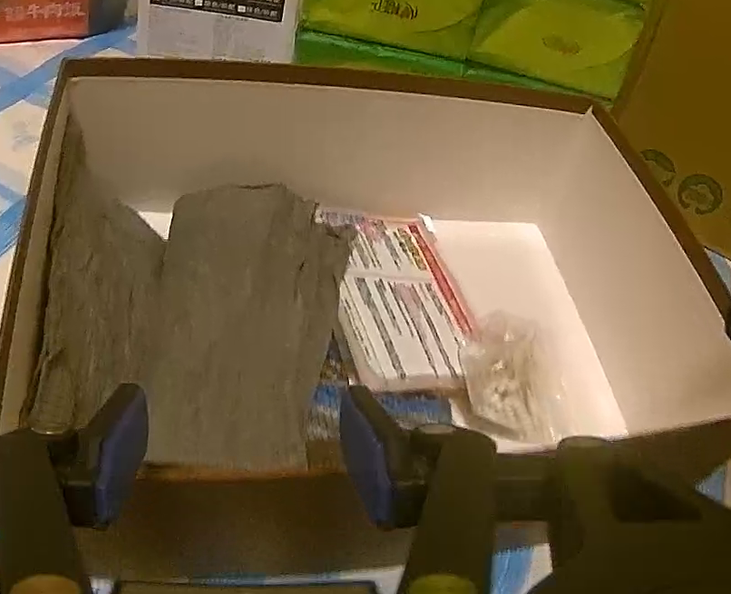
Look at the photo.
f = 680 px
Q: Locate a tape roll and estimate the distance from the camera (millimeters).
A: I'd need a view that shows the tape roll, and this one doesn't.
